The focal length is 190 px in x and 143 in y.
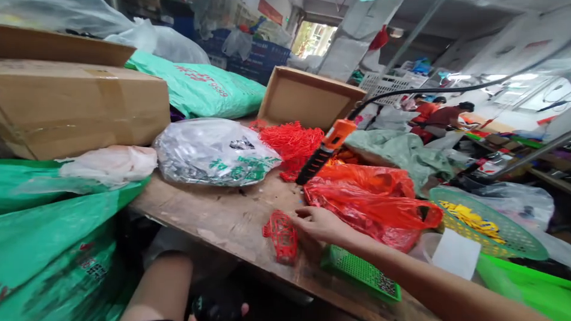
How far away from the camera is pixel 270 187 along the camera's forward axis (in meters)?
0.543

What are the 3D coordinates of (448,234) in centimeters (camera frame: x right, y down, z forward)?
(37.6, 22.9, 48.0)

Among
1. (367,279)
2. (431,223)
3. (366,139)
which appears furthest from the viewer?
(366,139)

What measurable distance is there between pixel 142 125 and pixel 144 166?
0.162m

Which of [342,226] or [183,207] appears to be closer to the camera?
[342,226]

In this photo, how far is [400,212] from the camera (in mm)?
500

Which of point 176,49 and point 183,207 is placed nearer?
point 183,207

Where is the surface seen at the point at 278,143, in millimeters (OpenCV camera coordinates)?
(-23, -73, 597)

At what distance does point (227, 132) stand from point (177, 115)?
0.839 ft

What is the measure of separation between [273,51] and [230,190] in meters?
2.613

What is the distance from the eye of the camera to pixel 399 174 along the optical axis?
0.528m

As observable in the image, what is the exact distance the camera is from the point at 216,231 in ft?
1.189

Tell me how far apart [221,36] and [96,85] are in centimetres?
257.0

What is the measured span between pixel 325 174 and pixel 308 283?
34.0 cm

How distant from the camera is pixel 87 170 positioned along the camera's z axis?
1.117 ft

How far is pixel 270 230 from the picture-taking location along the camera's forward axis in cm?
39.8

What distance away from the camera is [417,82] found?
4846 mm

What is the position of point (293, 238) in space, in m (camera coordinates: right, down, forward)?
(0.014, 0.206, 0.379)

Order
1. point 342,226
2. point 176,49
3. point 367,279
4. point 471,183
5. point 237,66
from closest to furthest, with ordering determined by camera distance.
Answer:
1. point 342,226
2. point 367,279
3. point 176,49
4. point 471,183
5. point 237,66

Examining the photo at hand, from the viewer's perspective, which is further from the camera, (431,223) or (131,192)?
(431,223)

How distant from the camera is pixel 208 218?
38.3 centimetres

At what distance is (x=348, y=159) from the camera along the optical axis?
809 mm

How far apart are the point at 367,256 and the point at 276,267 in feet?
0.524
